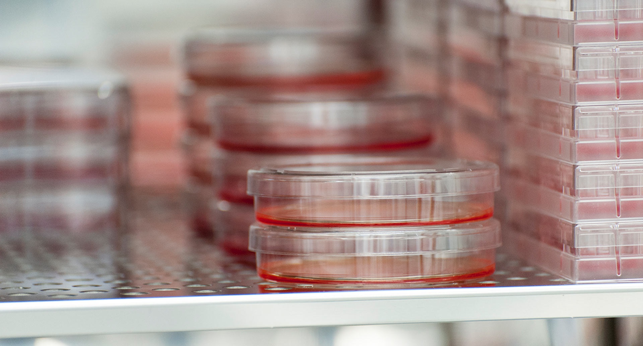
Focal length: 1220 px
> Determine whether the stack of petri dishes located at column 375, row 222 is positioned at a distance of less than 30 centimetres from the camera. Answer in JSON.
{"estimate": false}
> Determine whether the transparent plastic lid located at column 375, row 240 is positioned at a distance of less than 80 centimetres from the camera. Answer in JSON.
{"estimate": true}
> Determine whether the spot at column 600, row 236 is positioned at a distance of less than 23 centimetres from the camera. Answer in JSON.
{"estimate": false}
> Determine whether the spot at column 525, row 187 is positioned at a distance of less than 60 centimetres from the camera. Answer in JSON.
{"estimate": true}
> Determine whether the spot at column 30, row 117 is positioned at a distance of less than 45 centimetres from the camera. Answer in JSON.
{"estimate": false}
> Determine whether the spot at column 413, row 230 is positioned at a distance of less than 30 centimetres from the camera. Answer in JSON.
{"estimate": false}
